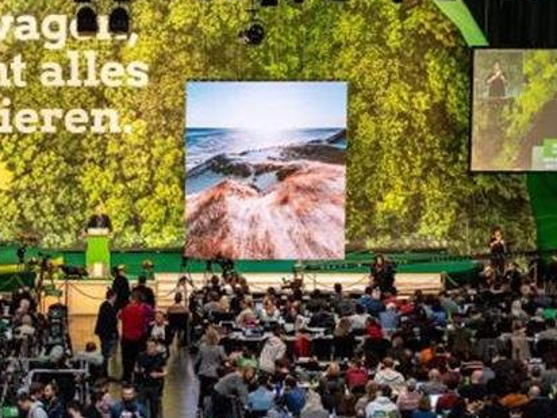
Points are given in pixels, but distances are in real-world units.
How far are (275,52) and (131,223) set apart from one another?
3850mm

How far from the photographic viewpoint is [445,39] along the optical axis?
4131 centimetres

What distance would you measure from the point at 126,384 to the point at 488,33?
49.0 feet

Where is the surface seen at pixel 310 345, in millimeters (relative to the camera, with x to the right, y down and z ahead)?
(360, 1541, 26716)

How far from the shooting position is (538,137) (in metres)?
38.2

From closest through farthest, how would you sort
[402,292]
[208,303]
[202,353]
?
1. [202,353]
2. [208,303]
3. [402,292]

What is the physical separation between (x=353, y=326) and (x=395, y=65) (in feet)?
46.4

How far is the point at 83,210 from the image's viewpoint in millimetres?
40907

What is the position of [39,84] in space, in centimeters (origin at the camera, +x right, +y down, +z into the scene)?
(-409, -214, 4042)

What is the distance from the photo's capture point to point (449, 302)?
1168 inches

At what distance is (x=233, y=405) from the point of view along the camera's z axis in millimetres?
22383

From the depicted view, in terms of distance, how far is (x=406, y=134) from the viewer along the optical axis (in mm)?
41334

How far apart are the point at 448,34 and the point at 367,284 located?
18.8ft

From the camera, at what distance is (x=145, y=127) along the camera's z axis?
133 feet

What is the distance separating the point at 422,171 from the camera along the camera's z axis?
41.5m

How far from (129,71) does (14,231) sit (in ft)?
11.2

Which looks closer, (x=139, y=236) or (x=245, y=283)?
(x=245, y=283)

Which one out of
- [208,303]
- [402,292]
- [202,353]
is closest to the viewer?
[202,353]

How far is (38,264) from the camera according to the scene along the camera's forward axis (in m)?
36.5

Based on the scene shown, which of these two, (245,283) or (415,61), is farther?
(415,61)

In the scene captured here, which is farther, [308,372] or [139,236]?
[139,236]

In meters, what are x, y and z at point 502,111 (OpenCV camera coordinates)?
(3.57, -1.55, 38.32)

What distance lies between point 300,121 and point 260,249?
228 cm
